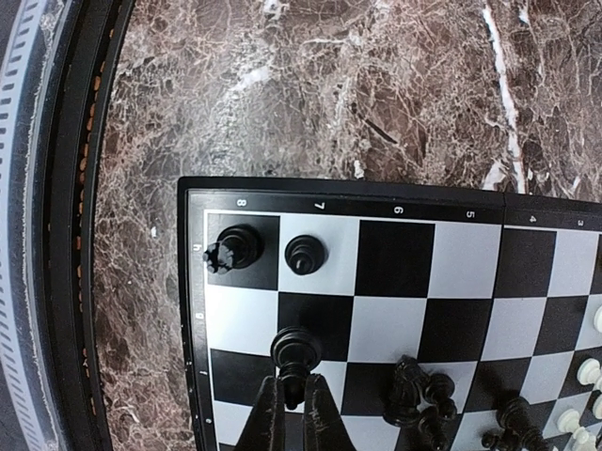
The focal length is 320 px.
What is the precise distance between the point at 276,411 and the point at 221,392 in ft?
0.274

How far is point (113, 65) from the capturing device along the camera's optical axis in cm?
14.8

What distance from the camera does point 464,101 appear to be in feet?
0.423

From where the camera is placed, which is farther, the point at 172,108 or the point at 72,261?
the point at 72,261

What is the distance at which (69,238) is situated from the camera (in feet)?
0.537

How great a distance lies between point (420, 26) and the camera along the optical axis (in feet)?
0.416

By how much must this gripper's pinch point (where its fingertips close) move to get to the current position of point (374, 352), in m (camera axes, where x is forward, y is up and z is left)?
(0.037, -0.003, -0.036)

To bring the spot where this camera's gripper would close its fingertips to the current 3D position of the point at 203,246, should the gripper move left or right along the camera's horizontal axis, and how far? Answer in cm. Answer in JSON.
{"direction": "left", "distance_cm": 3.8}

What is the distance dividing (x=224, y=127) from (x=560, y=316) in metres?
0.190

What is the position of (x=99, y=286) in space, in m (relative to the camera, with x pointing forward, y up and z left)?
(0.164, -0.035, 0.113)

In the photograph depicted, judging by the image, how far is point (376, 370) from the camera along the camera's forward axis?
13.2cm

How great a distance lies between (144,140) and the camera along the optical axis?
0.150 m

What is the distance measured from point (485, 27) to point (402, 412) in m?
0.189

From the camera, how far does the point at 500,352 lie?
0.404 feet

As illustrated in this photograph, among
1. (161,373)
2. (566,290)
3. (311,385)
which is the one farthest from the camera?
(161,373)

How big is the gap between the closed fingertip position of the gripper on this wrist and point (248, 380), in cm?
5.5

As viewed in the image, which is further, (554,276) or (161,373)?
(161,373)

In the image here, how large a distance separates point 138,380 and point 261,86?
0.182m

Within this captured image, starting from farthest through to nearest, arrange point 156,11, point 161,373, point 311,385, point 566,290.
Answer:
point 161,373, point 156,11, point 566,290, point 311,385

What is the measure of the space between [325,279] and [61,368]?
20.7 centimetres

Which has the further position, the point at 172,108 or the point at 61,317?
the point at 61,317

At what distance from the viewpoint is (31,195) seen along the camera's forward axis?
16.1 cm

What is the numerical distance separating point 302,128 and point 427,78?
6.4 cm

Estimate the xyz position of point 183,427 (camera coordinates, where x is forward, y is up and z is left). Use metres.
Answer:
(0.169, -0.127, 0.069)

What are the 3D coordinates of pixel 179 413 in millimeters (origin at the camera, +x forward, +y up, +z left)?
(168, -116, 70)

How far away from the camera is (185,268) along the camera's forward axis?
137 millimetres

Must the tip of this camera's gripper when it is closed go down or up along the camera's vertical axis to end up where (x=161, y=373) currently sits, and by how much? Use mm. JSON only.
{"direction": "down", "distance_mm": 35}
